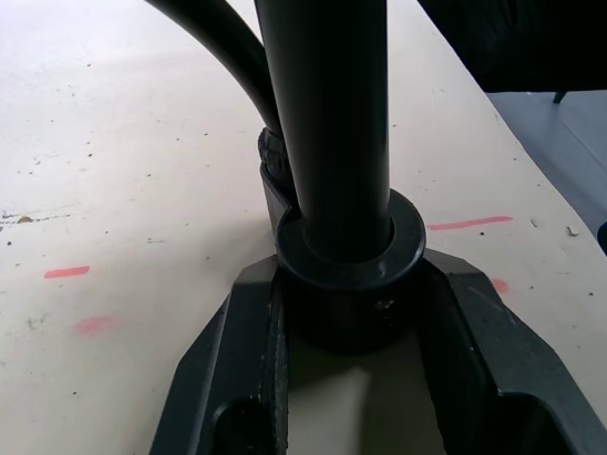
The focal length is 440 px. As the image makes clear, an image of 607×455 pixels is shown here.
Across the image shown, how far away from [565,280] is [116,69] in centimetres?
18.3

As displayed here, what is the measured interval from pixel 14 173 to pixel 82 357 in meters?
0.077

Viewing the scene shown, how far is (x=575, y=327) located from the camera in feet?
0.315

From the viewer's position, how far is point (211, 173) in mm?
135

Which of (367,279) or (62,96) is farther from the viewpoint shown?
(62,96)

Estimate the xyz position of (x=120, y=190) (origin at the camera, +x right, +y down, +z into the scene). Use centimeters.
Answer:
(-5.6, -1.1, 13.3)

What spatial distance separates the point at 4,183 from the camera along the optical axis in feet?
0.447

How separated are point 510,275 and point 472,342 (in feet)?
0.162

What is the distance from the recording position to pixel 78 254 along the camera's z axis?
0.383 feet

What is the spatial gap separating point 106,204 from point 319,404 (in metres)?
0.086

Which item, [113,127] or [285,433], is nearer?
[285,433]

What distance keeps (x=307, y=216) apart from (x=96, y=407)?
0.059 metres

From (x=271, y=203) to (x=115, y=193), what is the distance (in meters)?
0.061

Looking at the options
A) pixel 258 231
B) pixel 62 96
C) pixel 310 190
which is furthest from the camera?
pixel 62 96

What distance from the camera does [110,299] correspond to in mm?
107

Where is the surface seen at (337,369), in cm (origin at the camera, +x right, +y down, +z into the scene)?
(0.7, 3.0, 9.2)

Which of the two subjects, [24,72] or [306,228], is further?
[24,72]

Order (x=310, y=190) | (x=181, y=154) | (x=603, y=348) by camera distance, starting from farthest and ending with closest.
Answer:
(x=181, y=154)
(x=603, y=348)
(x=310, y=190)

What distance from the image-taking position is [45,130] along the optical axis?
0.512ft

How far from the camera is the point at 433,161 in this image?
13.5cm

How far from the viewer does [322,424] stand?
0.277ft

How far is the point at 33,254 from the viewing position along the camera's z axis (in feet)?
0.386

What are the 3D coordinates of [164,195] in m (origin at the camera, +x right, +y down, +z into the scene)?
(-0.041, -0.010, 0.130)
